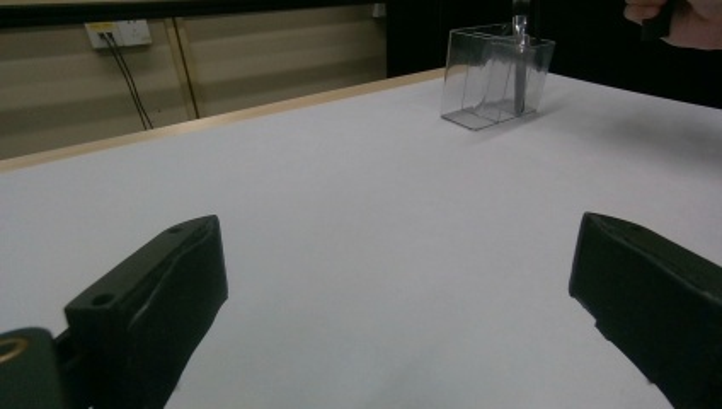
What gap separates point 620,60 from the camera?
2.560 ft

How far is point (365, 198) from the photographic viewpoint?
11.81 inches

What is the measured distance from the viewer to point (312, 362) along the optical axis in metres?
0.178

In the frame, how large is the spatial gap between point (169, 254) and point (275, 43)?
1.656m

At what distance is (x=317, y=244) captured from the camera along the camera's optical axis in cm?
25.2

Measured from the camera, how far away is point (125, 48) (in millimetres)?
1209

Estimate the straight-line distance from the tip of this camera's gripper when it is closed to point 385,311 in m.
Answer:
0.106

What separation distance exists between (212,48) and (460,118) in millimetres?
1274

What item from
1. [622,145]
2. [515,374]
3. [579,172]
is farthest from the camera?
[622,145]

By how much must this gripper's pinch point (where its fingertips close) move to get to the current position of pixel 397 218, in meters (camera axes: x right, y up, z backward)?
(0.017, -0.004, -0.164)

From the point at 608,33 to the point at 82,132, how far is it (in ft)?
5.060

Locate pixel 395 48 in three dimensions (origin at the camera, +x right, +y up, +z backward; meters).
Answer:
(0.135, 0.584, -1.380)

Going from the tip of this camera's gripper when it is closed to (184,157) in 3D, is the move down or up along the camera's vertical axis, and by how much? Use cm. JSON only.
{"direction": "up", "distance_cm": 5.2}

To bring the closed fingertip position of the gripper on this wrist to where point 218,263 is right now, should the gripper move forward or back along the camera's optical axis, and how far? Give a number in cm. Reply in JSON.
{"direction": "back", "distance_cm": 2.6}

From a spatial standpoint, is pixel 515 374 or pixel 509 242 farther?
pixel 509 242

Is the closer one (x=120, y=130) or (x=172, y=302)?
(x=172, y=302)

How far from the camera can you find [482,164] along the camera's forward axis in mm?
351

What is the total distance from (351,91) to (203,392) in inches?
19.91

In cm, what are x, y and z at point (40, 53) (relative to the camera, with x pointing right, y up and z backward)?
(-94.4, 44.4, -108.0)

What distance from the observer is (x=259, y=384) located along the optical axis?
0.168 meters

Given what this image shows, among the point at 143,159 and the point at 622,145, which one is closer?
the point at 143,159

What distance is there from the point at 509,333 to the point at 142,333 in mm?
182

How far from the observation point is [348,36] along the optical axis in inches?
68.58

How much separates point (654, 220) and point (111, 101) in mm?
1489

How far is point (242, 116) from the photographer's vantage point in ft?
1.668

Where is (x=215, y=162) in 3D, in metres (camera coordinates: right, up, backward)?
(-0.137, 0.039, -0.348)

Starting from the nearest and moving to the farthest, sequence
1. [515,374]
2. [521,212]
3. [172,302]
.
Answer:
[172,302] < [515,374] < [521,212]
